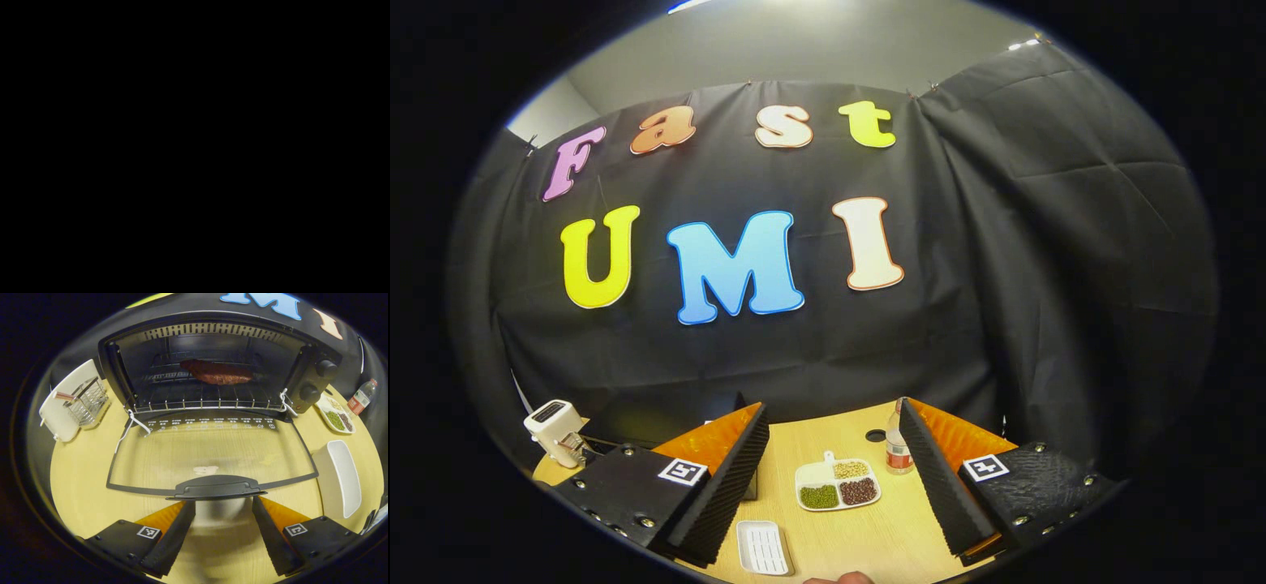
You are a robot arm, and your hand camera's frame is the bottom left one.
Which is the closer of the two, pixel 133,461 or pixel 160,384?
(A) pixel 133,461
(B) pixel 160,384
A
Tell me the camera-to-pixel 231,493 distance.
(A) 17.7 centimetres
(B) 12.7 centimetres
B
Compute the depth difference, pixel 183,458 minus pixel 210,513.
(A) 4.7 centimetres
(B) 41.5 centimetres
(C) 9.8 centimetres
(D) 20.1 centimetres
A
